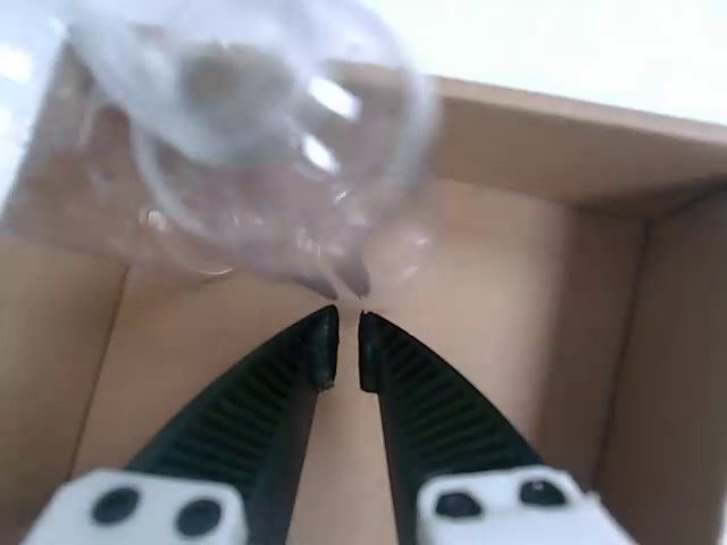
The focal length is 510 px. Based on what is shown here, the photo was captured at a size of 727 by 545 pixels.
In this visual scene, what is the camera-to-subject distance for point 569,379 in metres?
0.162

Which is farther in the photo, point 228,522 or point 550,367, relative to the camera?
point 550,367

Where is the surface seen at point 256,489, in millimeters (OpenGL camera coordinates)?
(-15, -35, -80)

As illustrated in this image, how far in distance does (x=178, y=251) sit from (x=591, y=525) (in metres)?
0.157

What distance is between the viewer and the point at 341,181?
18.2 centimetres

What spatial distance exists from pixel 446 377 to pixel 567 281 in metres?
0.079

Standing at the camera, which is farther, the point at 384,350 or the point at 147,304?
the point at 147,304

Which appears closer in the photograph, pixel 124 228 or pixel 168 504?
pixel 168 504

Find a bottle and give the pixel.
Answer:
(251, 136)

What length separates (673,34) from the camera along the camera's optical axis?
176 mm

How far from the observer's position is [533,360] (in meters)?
0.164

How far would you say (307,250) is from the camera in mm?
179

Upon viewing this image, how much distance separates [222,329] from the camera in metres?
0.181

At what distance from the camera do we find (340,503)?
164 mm

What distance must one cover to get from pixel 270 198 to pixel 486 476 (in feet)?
0.416

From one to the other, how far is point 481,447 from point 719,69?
16.1 centimetres

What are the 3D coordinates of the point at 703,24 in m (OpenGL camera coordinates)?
(0.118, 0.082, -0.174)

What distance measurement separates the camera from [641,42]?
178 mm
